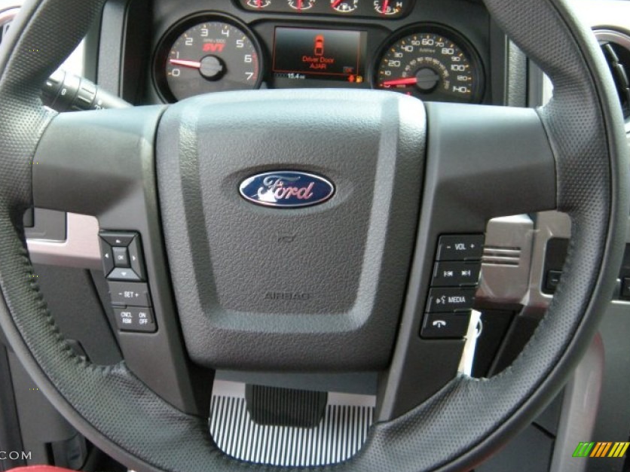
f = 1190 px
Question: Which one is more in the foreground, the tachometer seen at x=207, y=58 or point x=457, y=176?
A) point x=457, y=176 B) the tachometer seen at x=207, y=58
Answer: A

Question: The instrument cluster seen at x=317, y=45 or point x=524, y=275, farther from camera?
A) point x=524, y=275 B) the instrument cluster seen at x=317, y=45
Answer: B

Question: Report the depth value at point x=396, y=360.
A) 2.959 meters B) 0.483 meters C) 0.884 meters D) 1.617 meters
Answer: C

Question: What depth would a depth sensor at the camera report for point x=509, y=138?
A) 0.864 meters B) 0.584 meters
Answer: A

Question: The tachometer seen at x=207, y=58 to the instrument cluster seen at x=317, y=45, how far?
A) 0.113 meters B) 0.056 meters
Answer: A

Question: Measure point x=509, y=138 to point x=524, y=275, straight line.
A) 0.415 meters B) 0.216 meters
Answer: B

